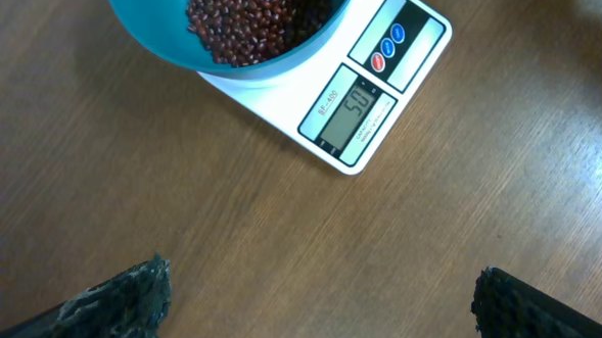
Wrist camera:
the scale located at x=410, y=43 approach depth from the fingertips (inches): 9
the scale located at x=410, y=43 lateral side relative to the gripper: right
